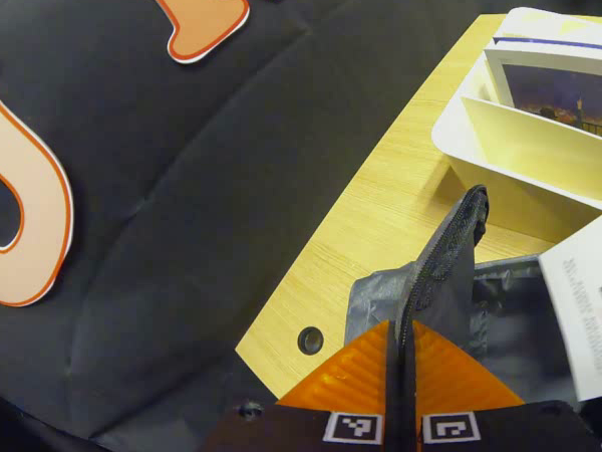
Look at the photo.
Camera distance of the spot at (347,23)?
(A) 21.4 centimeters
(B) 42.9 centimeters
(C) 86.1 centimeters
=> (B)
Who's farther from the camera here, the spot at (172,131) or the spot at (398,281)?
(A) the spot at (398,281)
(B) the spot at (172,131)
=> (A)
What's the length of the vector from the spot at (165,184) to the spot at (374,323)?
(A) 20.8 centimeters
(B) 35.2 centimeters
=> (B)
Distance to the spot at (374,323) exceeds distance to the spot at (170,7) by how much?
(A) 26.3 centimeters
(B) 16.4 centimeters
(C) 42.3 centimeters
(D) 10.2 centimeters
=> (B)
Estimate the distance between the camera and the spot at (505,242).
(A) 24.6 centimeters
(B) 38.6 centimeters
(C) 15.6 centimeters
(D) 60.7 centimeters
=> (B)
From this vantage point, how far off is the spot at (165,184)?
(A) 73.0 centimeters
(B) 38.8 centimeters
=> (B)
Straight-line distance, the spot at (347,23) to the spot at (172,131)?
(A) 65.5 centimeters
(B) 34.3 centimeters
=> (B)
